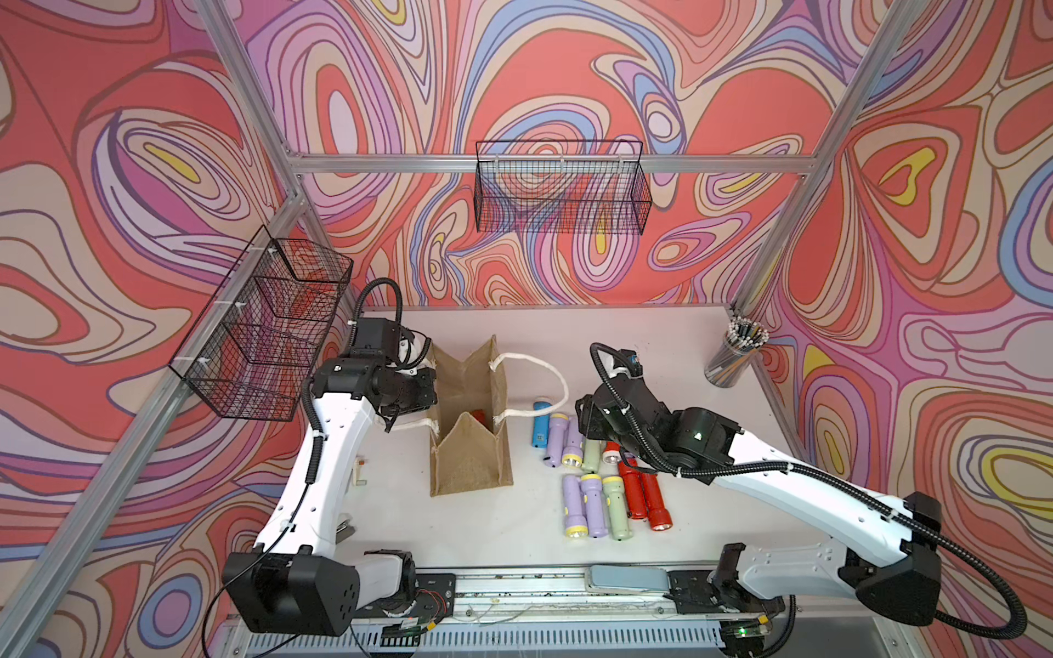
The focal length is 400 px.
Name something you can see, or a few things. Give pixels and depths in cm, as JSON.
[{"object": "brown burlap tote bag", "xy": [469, 445], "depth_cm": 78.1}, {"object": "blue flashlight", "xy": [541, 434], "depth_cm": 93.3}, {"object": "metal cup with pencils", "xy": [743, 338], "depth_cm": 91.9}, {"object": "black corrugated cable", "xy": [1018, 632], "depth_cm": 37.1}, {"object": "aluminium frame post", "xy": [304, 191], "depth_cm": 94.6}, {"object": "red white flashlight", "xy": [609, 465], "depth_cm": 90.4}]
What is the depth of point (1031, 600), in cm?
53.9
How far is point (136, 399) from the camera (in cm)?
58.3
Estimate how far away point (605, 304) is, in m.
1.269
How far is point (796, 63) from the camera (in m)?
0.788
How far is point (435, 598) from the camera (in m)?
0.741
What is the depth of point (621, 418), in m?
0.514
